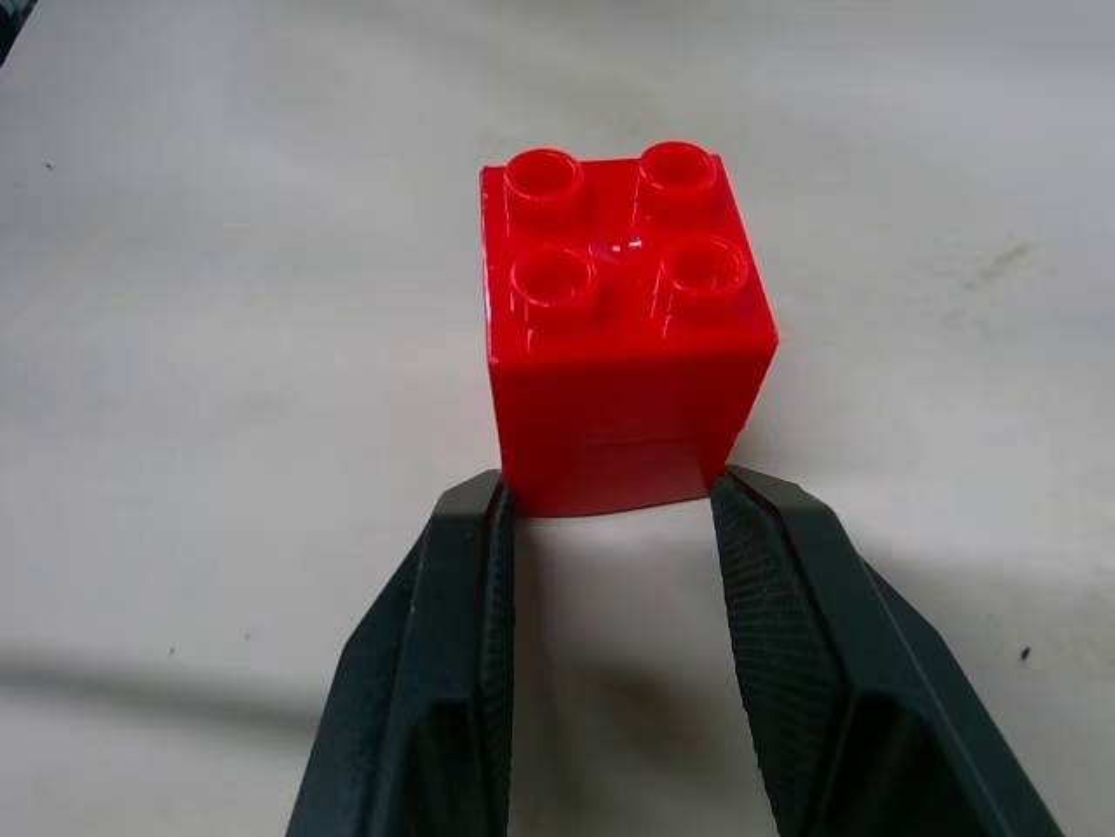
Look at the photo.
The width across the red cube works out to 3.1 cm.
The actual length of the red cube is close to 4.6 cm.
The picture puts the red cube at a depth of 7.3 cm.
